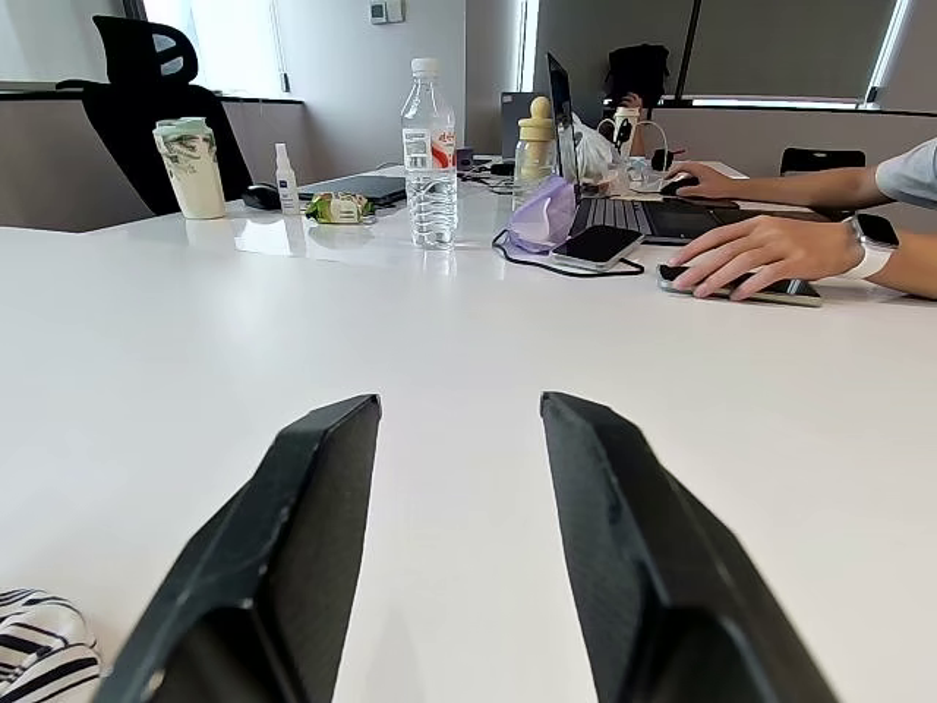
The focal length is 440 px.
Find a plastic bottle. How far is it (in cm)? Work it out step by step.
Location: (428, 117)
Edges: (404, 154), (452, 153)
Span in the image = √((452 - 404)² + (154 - 153)²) = 48 px
Real span ≈ 6.7 cm
Depth = focal length · real span / span in the image = 440 · 6.7 / 48 = 61.4 cm
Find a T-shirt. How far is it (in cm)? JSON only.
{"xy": [905, 176], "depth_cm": 76.1}
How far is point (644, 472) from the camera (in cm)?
6.6
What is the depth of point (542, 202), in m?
0.64
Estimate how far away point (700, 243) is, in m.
0.52
